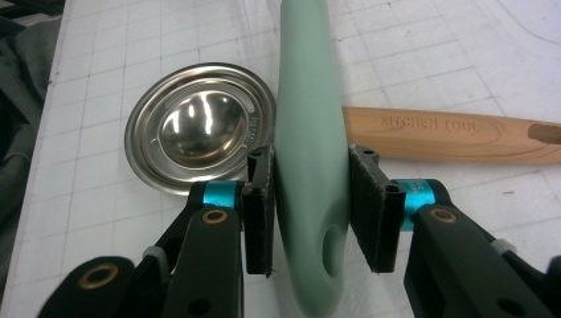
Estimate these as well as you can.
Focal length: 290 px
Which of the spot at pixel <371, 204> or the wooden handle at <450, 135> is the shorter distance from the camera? the spot at pixel <371, 204>
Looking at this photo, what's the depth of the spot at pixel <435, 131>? about 11.5 cm
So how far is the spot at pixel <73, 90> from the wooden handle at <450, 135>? about 20.7 cm
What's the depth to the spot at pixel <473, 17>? about 16.0 cm
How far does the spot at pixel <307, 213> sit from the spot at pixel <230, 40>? about 13.5 cm
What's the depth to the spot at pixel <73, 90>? about 17.5 cm
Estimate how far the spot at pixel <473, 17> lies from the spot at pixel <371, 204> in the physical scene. about 15.0 cm
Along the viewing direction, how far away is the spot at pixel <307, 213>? about 7.9 cm
